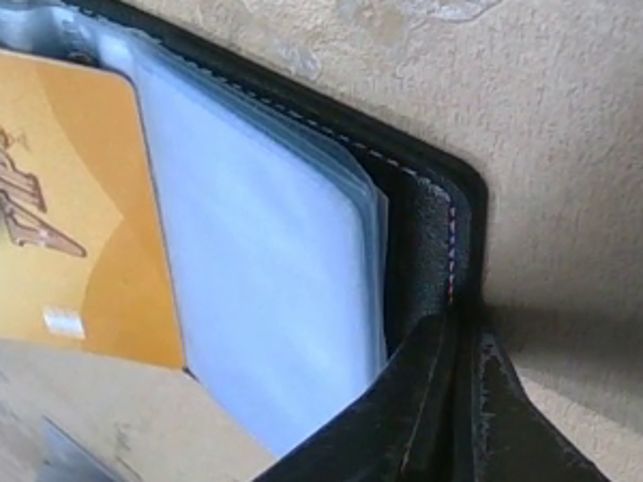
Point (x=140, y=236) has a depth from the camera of 19 centimeters.
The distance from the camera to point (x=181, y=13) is 15 centimeters.
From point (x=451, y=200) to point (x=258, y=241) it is 4 centimeters.
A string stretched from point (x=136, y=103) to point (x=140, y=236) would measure 3 centimeters.
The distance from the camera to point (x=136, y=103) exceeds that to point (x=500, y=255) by 3 centimeters.
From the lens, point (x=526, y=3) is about 10 centimeters away.
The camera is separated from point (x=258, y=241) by 16 centimeters.
